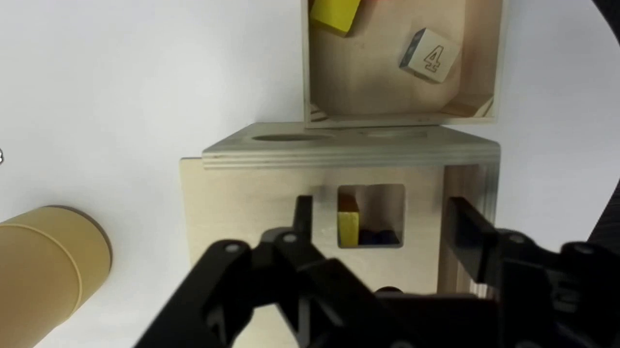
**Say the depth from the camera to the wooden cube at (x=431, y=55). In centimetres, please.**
26.7 centimetres

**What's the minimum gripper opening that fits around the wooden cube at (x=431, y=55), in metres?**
0.037 metres

